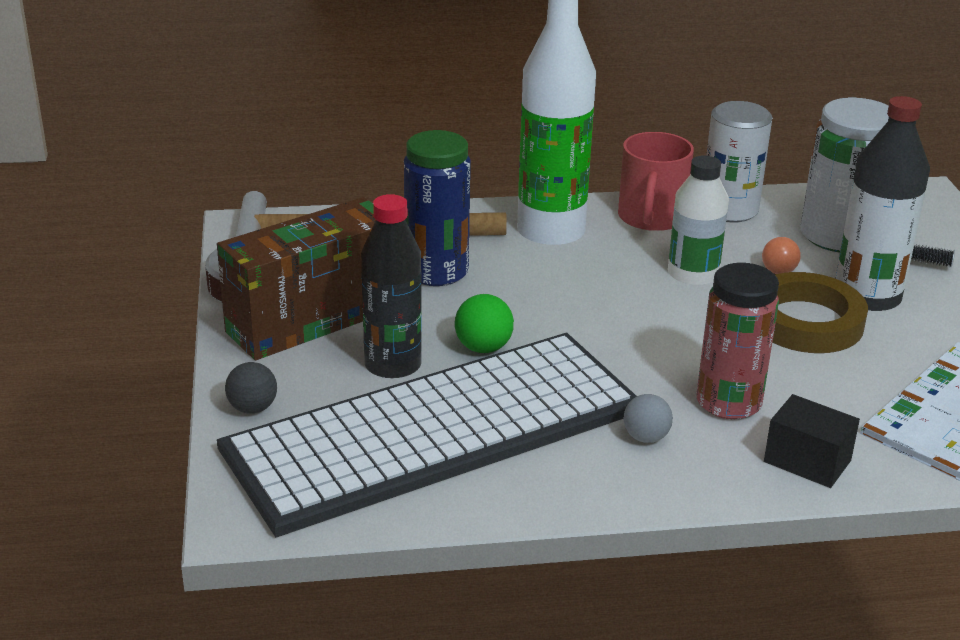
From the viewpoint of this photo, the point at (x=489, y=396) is 4.2 feet away.
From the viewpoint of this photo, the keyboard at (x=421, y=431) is 4.0 feet away.
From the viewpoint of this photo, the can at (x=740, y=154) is 5.0 feet away.
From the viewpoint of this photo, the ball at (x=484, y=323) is 4.3 feet away.
